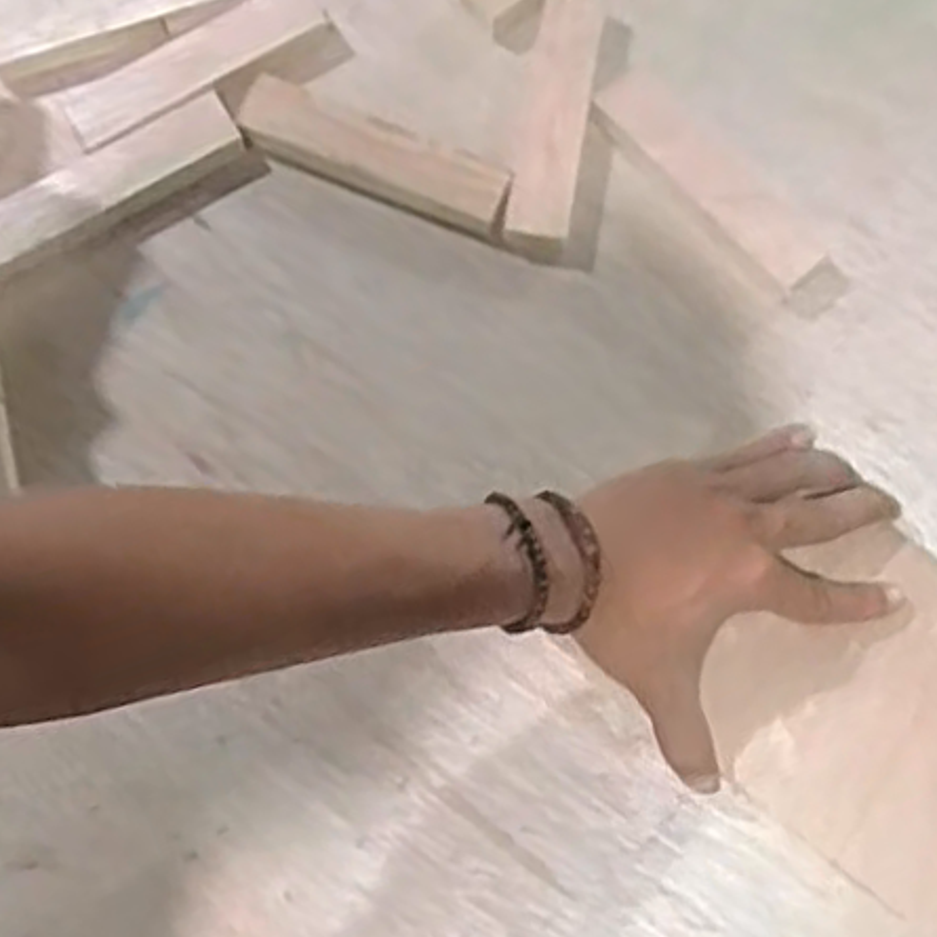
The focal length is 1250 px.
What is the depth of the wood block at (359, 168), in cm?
62.4
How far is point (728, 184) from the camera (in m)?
0.614
